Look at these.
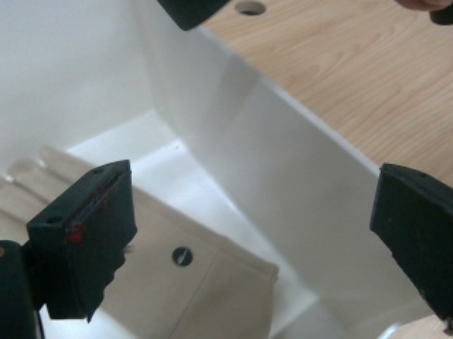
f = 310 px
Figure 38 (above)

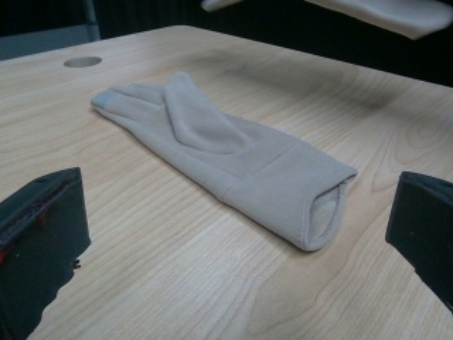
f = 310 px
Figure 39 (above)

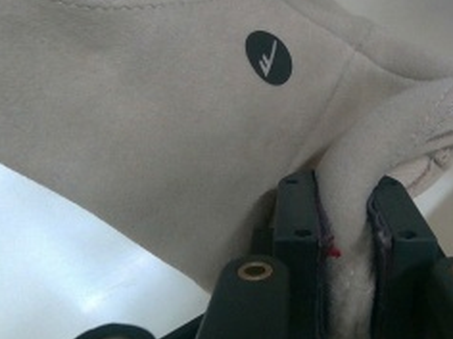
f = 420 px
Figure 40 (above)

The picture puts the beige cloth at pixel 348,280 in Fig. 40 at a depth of 8.1 cm.
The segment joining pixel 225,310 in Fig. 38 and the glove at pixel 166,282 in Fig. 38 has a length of 4.5 cm.
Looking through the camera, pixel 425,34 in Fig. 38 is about 45.5 cm away.
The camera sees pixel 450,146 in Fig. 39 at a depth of 25.4 cm.
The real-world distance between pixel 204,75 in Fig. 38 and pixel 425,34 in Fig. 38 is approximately 41.4 cm.
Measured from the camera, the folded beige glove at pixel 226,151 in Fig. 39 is 24.0 cm away.
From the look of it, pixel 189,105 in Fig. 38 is 26.0 cm from the camera.
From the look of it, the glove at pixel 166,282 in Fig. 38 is 21.2 cm from the camera.
